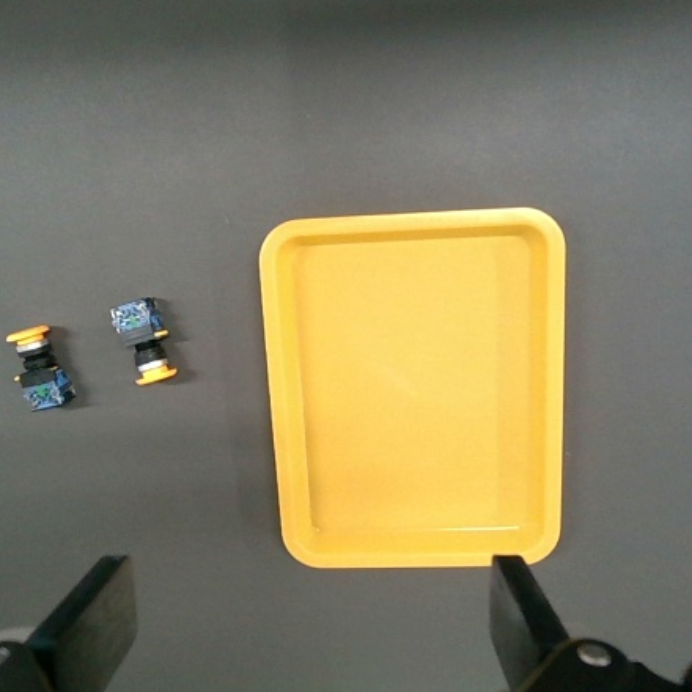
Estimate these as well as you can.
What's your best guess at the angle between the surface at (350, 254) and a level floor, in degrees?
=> 2
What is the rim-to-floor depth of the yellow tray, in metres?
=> 0.027
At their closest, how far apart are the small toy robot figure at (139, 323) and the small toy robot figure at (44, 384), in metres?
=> 0.070
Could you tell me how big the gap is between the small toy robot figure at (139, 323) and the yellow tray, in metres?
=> 0.093
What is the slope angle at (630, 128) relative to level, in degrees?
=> 0
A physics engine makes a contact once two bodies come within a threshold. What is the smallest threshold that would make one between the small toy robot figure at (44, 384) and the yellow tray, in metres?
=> 0.203
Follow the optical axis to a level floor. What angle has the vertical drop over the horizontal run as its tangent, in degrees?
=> 79
